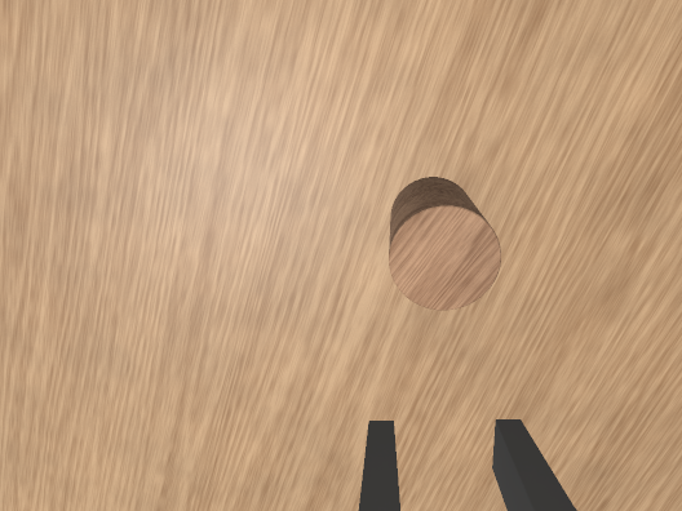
Q: Can you see whether the surface at column 482, row 487 or the cylinder at pixel column 441, row 245 is farther from the camera?
A: surface at column 482, row 487
Q: Can you see whether the surface at column 611, row 427 or the surface at column 625, row 143 is farther from the camera?
A: surface at column 611, row 427
Q: Can you see whether the surface at column 384, row 292 or the surface at column 53, row 500 is farther from the camera?
A: surface at column 53, row 500
Q: The surface at column 190, row 101 to the cylinder at pixel column 441, row 245, how far? Answer in inches.
A: 6.7
Q: If I'm looking through this camera, how far away is the surface at column 190, row 101? Answer in inches.
A: 10.2
Q: Along the viewing direction, how far away is the surface at column 411, row 147? Answer in inches.
A: 9.9
Q: So how far is the surface at column 482, row 487 from the surface at column 625, row 143? Answer in inches.
A: 10.3
